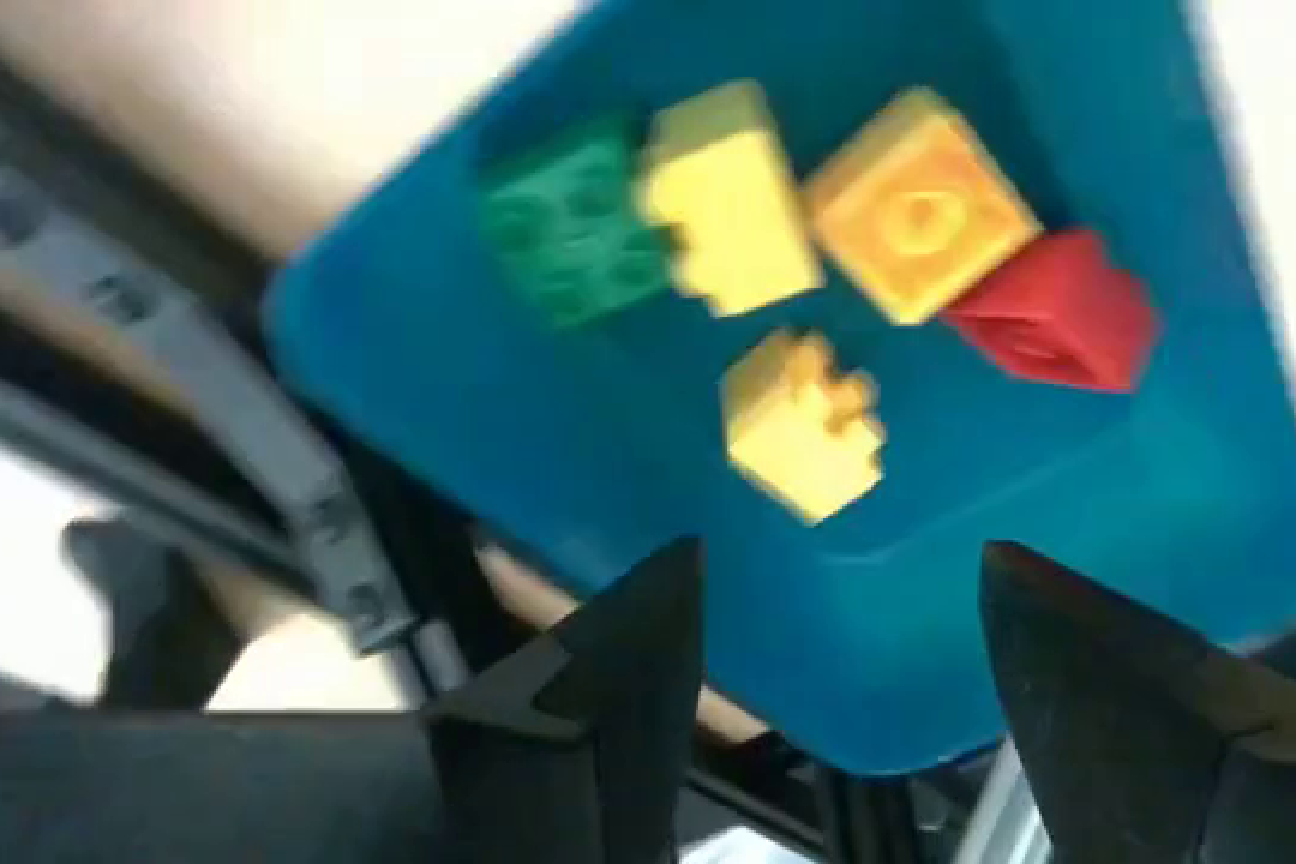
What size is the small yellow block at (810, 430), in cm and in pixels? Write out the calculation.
Actual span ≈ 4.4 cm
Edges: (733, 365), (874, 484)
Span in the image = √((874 - 733)² + (484 - 365)²) = 185 px
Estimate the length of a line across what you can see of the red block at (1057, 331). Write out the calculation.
Actual span ≈ 3.1 cm
Edges: (1013, 373), (1121, 271)
Span in the image = √((1121 - 1013)² + (373 - 271)²) = 149 px
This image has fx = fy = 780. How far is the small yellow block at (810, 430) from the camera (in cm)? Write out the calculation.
Distance = focal length · actual span / span in the image = 780 · 4.4 / 185 = 18.6 cm
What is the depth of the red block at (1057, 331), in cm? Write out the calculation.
Distance = focal length · actual span / span in the image = 780 · 3.1 / 149 = 16.2 cm
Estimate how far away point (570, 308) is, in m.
0.156
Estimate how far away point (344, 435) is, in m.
0.156
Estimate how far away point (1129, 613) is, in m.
0.079
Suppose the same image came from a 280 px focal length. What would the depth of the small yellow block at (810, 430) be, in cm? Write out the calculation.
Distance = focal length · actual span / span in the image = 280 · 4.4 / 185 = 6.7 cm
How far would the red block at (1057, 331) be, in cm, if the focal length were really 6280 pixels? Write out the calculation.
Distance = focal length · actual span / span in the image = 6280 · 3.1 / 149 = 130.7 cm
